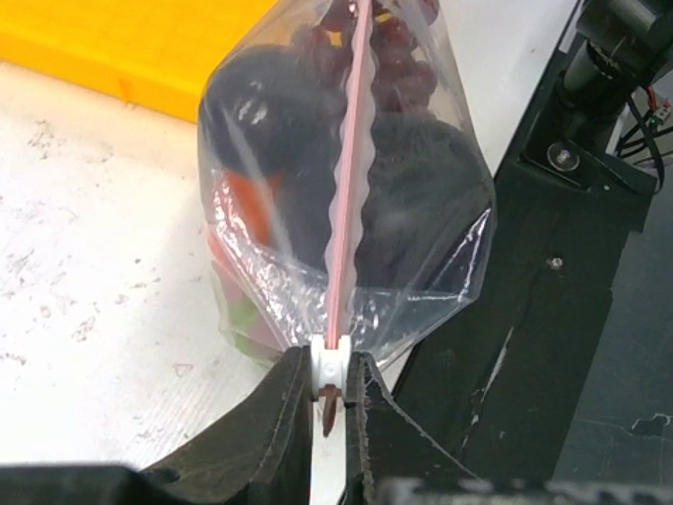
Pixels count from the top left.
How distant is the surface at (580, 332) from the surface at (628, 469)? 11.2 cm
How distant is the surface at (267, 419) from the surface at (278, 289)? 7.4 cm
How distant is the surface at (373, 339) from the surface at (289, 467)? 9.0 cm
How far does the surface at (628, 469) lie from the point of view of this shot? 45.3 cm
